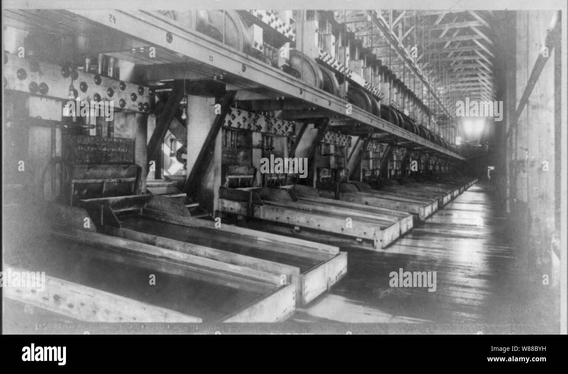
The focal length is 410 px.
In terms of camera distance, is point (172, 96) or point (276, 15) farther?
point (276, 15)

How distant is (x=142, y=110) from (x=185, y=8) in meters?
1.74

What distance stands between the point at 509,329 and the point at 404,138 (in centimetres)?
778

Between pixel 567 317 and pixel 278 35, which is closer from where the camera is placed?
pixel 567 317

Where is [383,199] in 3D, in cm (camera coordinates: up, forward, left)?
(-22, 739, -178)

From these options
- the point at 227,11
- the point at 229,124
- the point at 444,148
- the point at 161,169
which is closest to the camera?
the point at 227,11

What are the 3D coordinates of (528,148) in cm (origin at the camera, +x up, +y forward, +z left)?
(39, 420, -248)

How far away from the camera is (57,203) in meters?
3.19

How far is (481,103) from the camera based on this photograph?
18.5 feet

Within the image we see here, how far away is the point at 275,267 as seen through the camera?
8.84 feet

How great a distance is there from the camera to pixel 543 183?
3.90m

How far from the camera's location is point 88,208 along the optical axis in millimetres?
3162

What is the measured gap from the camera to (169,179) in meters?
5.63

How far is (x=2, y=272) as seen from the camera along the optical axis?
2.19m

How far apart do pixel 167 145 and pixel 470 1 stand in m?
6.18

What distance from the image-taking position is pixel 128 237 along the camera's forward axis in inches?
122

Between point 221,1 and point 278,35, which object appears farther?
point 278,35

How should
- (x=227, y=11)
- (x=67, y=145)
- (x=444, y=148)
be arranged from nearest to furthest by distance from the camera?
(x=67, y=145) < (x=227, y=11) < (x=444, y=148)

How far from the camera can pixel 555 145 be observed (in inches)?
102

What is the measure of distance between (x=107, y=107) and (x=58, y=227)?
1146 millimetres

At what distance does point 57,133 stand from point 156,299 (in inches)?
72.5

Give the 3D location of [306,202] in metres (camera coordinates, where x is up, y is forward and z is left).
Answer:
(-0.21, 5.74, -0.31)

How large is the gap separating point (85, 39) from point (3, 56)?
52 centimetres
